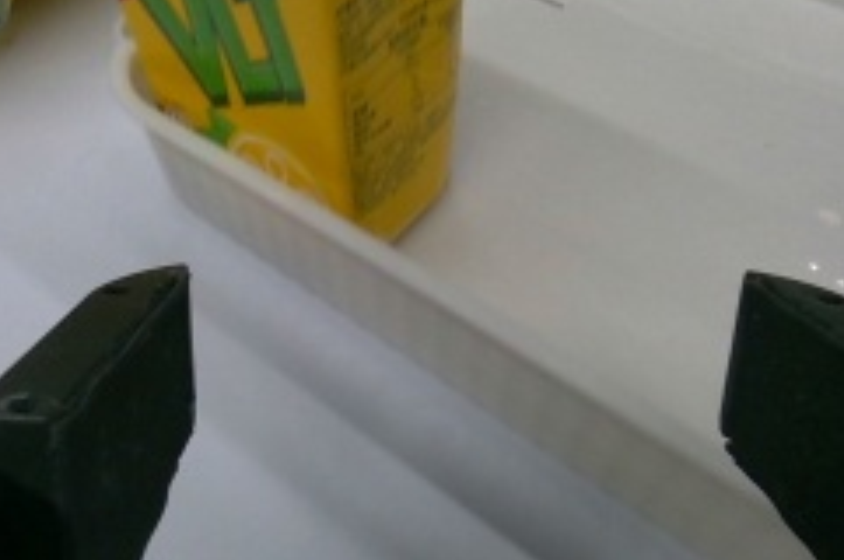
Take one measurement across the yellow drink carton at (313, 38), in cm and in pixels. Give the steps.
True size ≈ 7.2 cm
Edges: (131, 38), (460, 38)
Apparent size = 460 - 131 = 329 px
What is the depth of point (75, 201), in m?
0.20
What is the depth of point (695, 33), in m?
0.24
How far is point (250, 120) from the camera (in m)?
0.16
